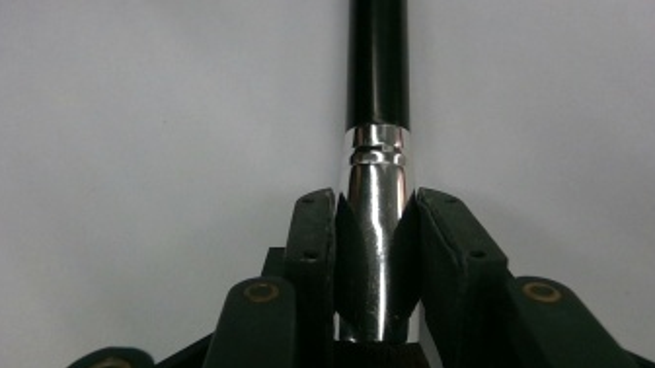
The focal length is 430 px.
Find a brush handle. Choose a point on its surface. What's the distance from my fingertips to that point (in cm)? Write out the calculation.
Where the fingertips would meet: pixel (371, 223), depth ~ 11.2 cm
Brush handle: pixel (377, 61), depth ~ 9.1 cm
Forward = object depth - fingertip depth = 9.1 - 11.2 = -2.1 cm
Right of the fingertips ~ 0.0 cm
Down from the fingertips ~ -3.6 cm
Distance = sqrt(forward**2 + right**2 + down**2) = sqrt((-2.1)**2 + 0.0**2 + (-3.6)**2) = 4.2 cm
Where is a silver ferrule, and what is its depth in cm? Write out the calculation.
Location: (377, 291)
Edge pixels: (377, 125), (377, 341)
Apparent size = 341 - 125 = 216 px
Actual size ~ 4.2 cm
Depth = focal length * actual size / apparent size = 430 * 4.2 / 216 = 8.4 cm
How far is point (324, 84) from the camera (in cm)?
12.3
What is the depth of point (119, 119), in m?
0.12
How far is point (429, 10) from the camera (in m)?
0.13
